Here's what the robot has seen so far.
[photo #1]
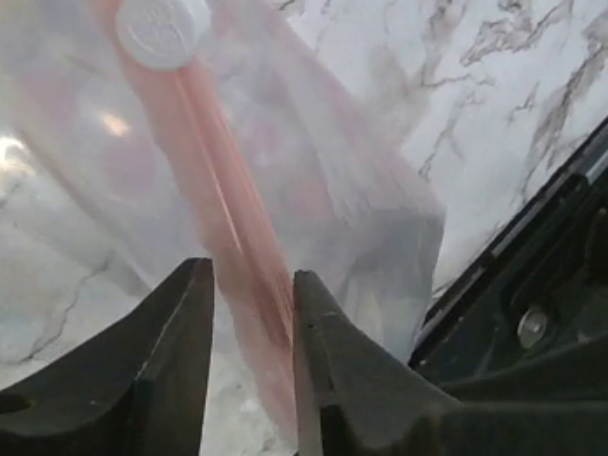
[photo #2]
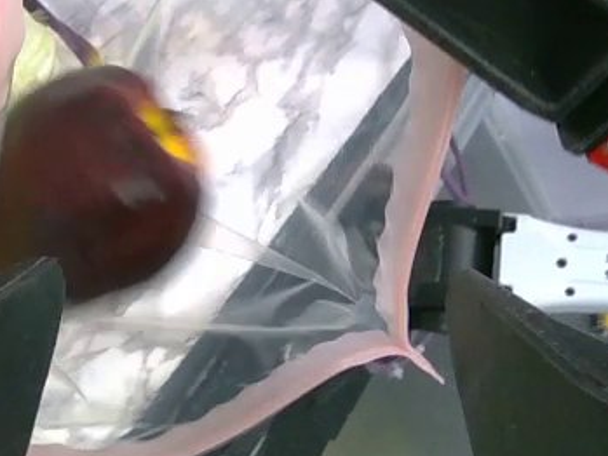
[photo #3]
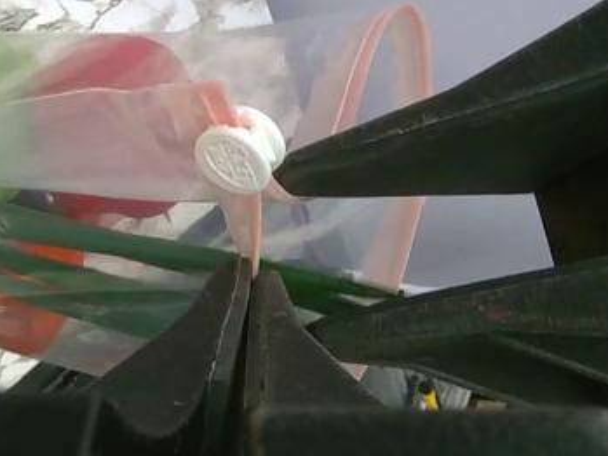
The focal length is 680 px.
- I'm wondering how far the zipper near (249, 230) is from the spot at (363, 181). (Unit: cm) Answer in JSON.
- {"value_cm": 2.9}
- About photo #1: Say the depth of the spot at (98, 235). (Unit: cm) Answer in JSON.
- {"value_cm": 26.3}
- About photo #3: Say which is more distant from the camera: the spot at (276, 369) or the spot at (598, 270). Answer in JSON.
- {"value": "spot at (598, 270)"}
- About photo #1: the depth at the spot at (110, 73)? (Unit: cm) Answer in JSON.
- {"value_cm": 24.9}
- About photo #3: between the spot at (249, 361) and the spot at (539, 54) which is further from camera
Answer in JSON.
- {"value": "spot at (539, 54)"}
